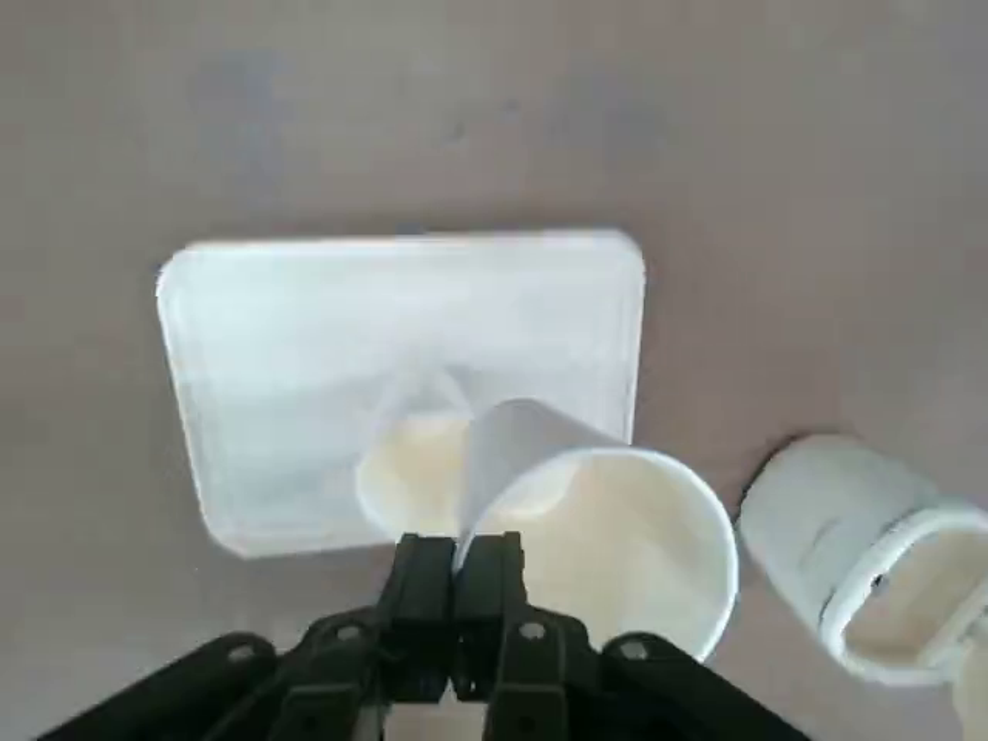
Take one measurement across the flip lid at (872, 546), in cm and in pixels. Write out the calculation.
Actual size ≈ 13.2 cm
Edges: (818, 641), (915, 472)
Size in pixels = √((915 − 818)² + (641 − 472)²) = 195 px
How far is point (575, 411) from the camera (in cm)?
43.3
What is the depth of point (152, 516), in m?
0.41
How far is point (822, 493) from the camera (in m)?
0.42
